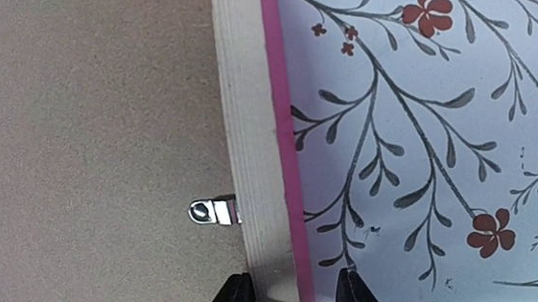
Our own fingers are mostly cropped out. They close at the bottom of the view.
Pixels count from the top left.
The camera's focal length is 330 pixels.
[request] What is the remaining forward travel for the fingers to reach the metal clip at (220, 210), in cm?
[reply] Looks like 1.3 cm.
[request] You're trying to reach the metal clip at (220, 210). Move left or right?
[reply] Left, I think.
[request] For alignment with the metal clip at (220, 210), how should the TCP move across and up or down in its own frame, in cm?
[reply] You'd move 2.2 cm left and 2.1 cm up.
